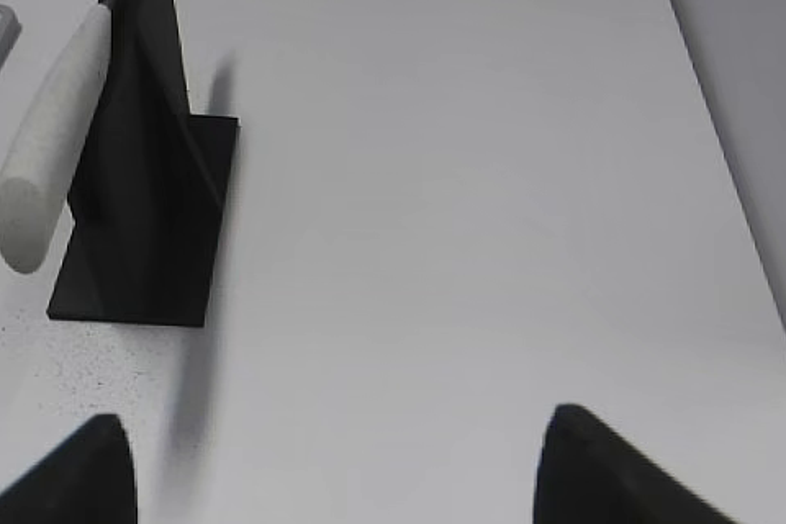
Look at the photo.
How wide is the handle seen at [40, 166] from the gripper's point of view (inches)?
Around 0.9 inches.
Need depth of the handle seen at [40, 166] from the camera. I need it in inches.
Around 10.6 inches.
Say the depth of the black stand seen at [148, 189]. I need it in inches.
Around 15.5 inches.
